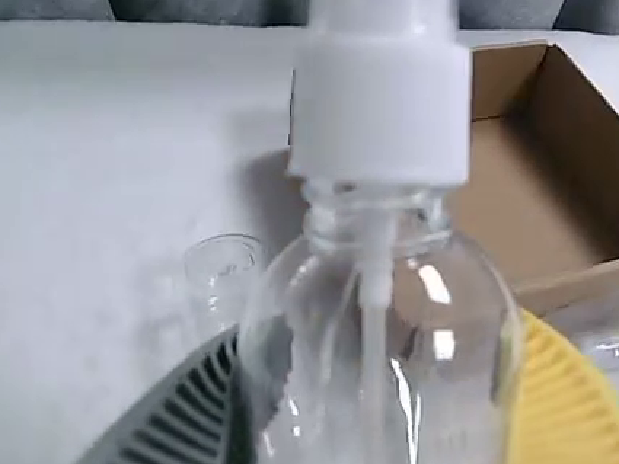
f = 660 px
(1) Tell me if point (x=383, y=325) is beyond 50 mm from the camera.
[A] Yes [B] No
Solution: A
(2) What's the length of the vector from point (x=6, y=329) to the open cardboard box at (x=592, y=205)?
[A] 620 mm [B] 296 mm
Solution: B
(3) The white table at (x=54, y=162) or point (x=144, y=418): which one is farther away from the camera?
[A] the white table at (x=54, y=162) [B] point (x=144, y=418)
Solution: A
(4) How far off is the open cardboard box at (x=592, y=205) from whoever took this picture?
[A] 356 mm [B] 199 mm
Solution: A
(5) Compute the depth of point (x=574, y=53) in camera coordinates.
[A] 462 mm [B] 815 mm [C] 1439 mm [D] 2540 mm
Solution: A
